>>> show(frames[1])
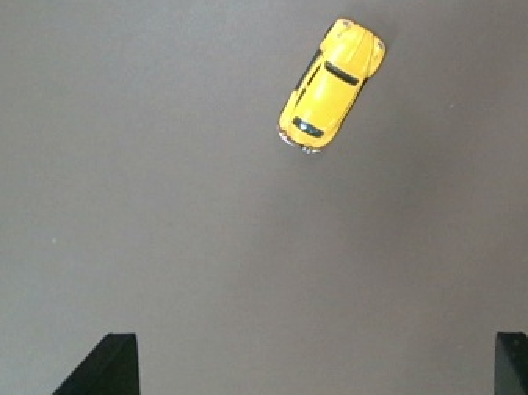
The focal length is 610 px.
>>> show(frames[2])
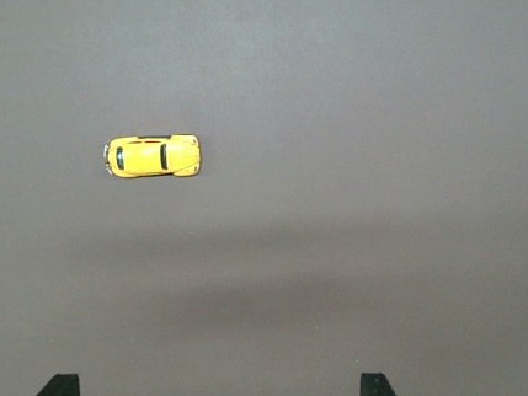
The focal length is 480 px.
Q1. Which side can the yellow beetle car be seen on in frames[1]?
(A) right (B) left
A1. A

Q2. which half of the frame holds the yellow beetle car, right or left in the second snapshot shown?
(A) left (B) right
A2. A

